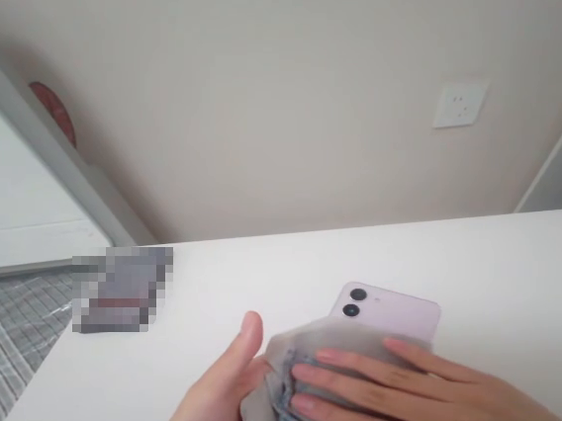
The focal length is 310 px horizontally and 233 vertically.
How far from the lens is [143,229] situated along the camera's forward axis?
31.16 inches

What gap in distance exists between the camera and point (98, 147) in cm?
71.4

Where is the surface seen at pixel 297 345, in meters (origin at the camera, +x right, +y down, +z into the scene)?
(0.011, 0.114, 0.180)

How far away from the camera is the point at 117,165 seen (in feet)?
2.423

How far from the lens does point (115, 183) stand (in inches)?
29.56

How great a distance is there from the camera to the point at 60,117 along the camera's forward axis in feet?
2.223

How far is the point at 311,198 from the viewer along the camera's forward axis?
827 mm

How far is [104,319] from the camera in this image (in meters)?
0.337

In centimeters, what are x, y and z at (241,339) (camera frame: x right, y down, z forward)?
(-2.1, 9.0, 15.1)

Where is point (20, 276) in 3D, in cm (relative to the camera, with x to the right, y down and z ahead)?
(-61.1, 20.7, 72.7)

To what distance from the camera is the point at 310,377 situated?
0.163 metres

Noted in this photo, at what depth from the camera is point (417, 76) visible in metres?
0.714
